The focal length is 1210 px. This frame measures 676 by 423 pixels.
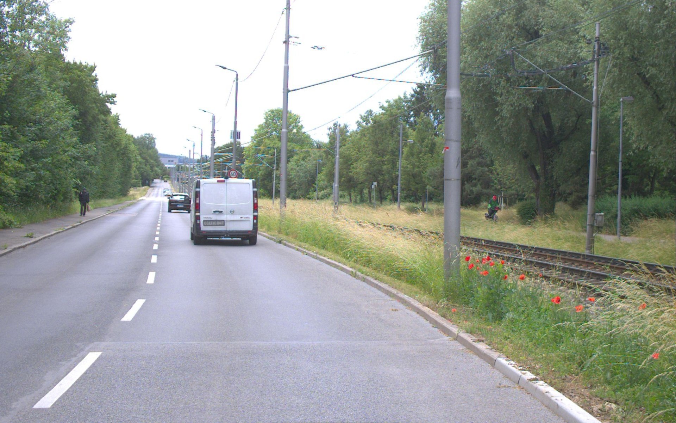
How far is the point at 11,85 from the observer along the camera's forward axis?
136ft

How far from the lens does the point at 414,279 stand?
2027 centimetres

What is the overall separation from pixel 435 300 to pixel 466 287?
0.60m

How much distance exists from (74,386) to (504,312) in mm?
5619

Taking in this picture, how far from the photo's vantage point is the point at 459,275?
16574 mm

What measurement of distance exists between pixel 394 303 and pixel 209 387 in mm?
7434

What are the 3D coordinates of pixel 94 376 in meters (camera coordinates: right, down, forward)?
(-2.04, 1.41, 10.16)

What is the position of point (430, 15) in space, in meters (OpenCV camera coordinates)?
(5.94, -11.93, 75.76)

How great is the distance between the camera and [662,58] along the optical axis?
4940cm

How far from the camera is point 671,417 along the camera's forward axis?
26.2 feet

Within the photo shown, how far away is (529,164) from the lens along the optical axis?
77857 mm

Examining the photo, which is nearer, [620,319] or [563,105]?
[620,319]

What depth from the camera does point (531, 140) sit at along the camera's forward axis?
7030cm

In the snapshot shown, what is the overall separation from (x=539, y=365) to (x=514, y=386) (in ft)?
2.21

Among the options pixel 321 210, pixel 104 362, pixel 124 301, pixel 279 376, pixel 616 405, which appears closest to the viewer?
pixel 616 405

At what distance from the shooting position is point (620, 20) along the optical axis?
50.5 meters

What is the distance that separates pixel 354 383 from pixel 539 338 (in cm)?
270

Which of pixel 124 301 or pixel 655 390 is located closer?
pixel 655 390

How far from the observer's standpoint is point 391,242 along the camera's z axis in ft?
67.4

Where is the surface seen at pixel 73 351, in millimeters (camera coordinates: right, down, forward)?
(-2564, 1401, 11796)

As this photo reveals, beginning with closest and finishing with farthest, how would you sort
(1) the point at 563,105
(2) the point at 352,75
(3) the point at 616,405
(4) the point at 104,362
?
1. (3) the point at 616,405
2. (4) the point at 104,362
3. (2) the point at 352,75
4. (1) the point at 563,105

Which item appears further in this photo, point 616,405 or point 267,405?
point 267,405

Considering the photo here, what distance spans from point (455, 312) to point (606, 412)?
6.32m
